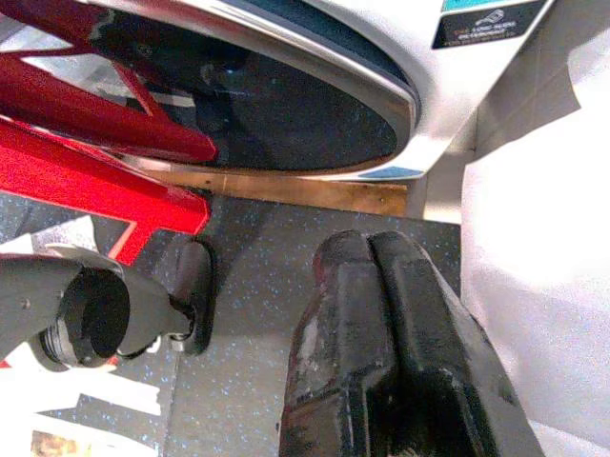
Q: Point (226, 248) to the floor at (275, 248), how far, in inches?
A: 3.5 in.
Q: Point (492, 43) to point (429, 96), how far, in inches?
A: 2.6 in.
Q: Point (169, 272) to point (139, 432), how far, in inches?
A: 11.3 in.
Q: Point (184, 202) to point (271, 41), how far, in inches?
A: 18.5 in.
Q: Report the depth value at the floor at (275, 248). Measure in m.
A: 0.649 m.
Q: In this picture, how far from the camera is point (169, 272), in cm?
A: 68.1 cm.
